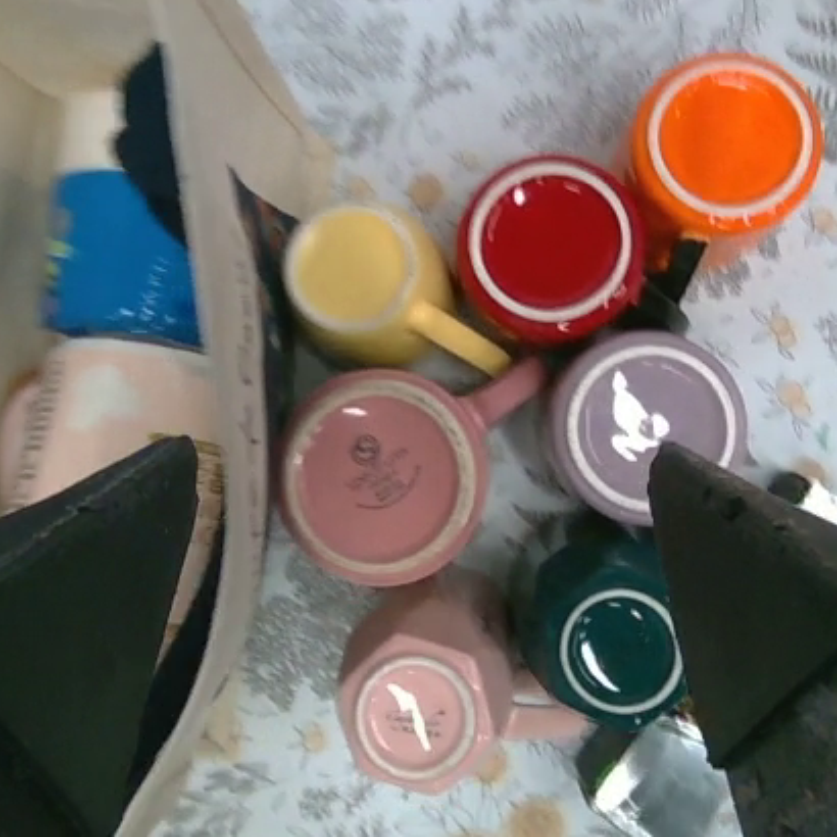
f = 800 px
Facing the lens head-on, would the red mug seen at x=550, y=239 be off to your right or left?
left

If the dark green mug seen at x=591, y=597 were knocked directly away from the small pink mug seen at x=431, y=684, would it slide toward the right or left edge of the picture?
right

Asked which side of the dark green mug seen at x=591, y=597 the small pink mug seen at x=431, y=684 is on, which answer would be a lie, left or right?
right

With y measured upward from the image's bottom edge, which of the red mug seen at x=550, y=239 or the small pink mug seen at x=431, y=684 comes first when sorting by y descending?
the red mug

